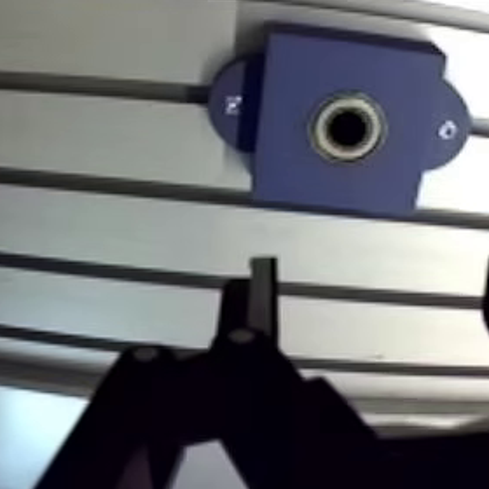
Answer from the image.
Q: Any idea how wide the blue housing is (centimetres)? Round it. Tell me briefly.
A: That'd be about 8 cm.
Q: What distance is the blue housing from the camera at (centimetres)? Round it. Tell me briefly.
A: Somewhere near 29 cm.
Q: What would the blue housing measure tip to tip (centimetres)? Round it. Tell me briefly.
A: I'd say 12 cm.
